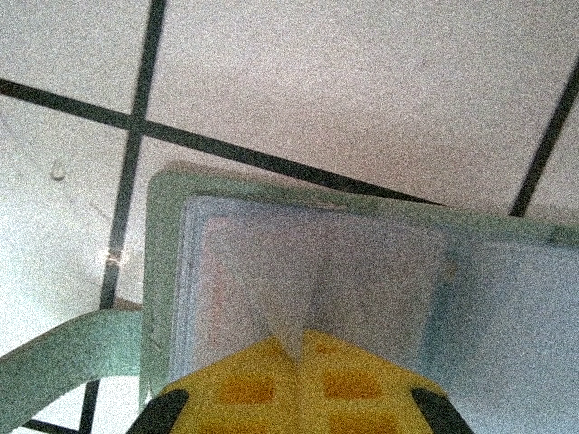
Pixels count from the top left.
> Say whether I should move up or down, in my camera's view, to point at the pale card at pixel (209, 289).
up
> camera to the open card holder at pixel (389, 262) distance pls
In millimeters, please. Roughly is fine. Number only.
87
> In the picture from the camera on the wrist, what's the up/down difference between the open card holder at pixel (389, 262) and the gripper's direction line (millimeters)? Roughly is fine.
24 up
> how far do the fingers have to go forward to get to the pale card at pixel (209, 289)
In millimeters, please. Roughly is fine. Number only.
5
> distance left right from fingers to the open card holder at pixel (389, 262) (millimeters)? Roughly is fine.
22 right
